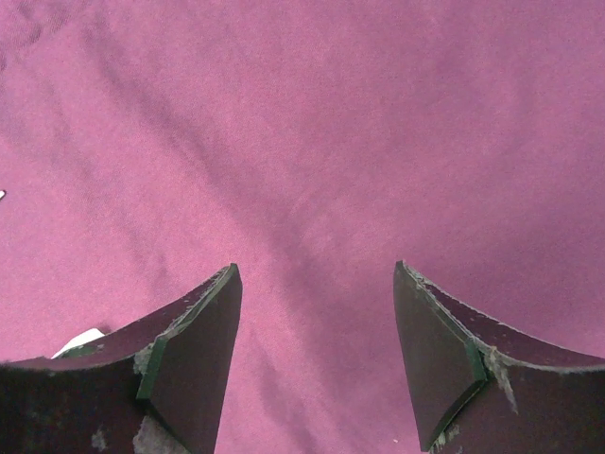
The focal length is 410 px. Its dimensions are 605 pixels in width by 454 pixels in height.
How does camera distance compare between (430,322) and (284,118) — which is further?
(284,118)

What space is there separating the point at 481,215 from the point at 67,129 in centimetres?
20.4

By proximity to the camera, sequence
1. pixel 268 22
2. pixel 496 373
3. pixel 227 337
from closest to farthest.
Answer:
pixel 496 373
pixel 227 337
pixel 268 22

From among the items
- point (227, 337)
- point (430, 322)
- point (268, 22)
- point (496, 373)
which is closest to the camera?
point (496, 373)

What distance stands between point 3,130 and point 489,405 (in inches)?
9.48

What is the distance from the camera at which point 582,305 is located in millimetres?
188

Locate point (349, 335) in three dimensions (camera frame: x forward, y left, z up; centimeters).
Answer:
(20.1, -2.3, -5.4)

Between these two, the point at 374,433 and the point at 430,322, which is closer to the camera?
the point at 430,322

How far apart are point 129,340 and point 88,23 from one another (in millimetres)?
177

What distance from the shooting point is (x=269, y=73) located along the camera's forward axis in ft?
0.624

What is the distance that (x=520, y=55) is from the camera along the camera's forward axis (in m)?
0.178

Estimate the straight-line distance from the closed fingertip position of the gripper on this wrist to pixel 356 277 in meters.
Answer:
0.053

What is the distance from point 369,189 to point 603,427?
0.506 feet

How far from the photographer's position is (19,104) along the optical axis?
0.672ft

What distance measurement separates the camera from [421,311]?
10.8 centimetres

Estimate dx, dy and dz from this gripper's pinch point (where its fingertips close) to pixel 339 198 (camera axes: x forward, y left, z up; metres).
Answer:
(0.045, -0.013, 0.031)

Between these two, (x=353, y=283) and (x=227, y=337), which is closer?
(x=227, y=337)

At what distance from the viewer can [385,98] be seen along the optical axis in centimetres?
18.6

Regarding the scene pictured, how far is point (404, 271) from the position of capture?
135 mm

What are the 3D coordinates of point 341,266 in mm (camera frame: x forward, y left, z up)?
(198, -19, -19)

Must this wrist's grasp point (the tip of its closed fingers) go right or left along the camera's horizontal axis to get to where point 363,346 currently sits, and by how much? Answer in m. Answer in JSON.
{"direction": "right", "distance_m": 0.025}

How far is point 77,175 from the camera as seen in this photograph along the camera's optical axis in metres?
0.206

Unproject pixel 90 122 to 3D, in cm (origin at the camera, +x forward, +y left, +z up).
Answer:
(20.2, 10.3, 5.1)

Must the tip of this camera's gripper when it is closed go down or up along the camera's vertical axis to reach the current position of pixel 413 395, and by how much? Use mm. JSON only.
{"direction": "down", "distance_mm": 32}

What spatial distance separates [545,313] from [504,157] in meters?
0.078

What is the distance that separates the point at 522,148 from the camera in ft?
0.598

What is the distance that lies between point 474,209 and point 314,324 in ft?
0.311
